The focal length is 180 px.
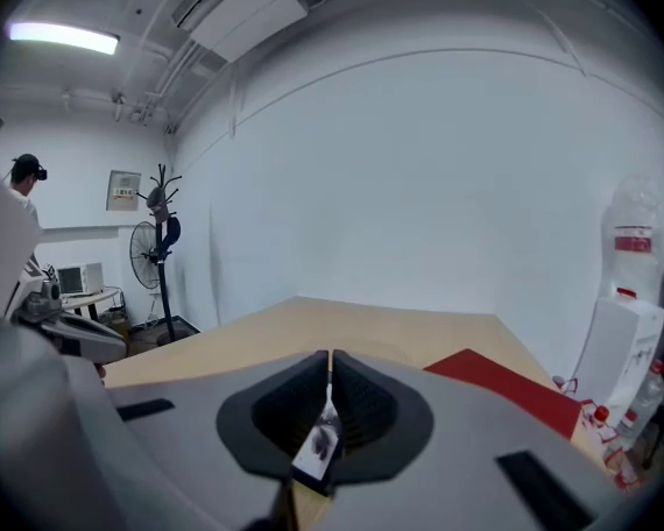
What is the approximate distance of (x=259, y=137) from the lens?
102.8 cm

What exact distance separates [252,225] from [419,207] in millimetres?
1010

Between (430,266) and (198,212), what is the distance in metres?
1.96

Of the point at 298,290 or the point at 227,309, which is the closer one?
the point at 298,290

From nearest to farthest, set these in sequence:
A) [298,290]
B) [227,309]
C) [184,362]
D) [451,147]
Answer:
1. [184,362]
2. [451,147]
3. [298,290]
4. [227,309]

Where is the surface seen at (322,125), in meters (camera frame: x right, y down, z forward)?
(-0.052, -0.778, 0.822)

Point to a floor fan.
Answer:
(142, 250)

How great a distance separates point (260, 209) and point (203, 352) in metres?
0.92

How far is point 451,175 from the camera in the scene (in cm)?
60.0

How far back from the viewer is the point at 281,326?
0.61 meters

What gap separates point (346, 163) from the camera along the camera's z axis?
31.31 inches

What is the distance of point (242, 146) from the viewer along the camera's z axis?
1.10 meters

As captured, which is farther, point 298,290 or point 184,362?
point 298,290

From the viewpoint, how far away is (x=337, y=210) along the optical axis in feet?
2.78

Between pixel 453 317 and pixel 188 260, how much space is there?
2.34 metres

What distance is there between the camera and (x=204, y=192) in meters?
1.38

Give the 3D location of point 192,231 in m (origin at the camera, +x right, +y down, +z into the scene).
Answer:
(-1.447, -0.359, 1.529)

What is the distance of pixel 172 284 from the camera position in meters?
1.96
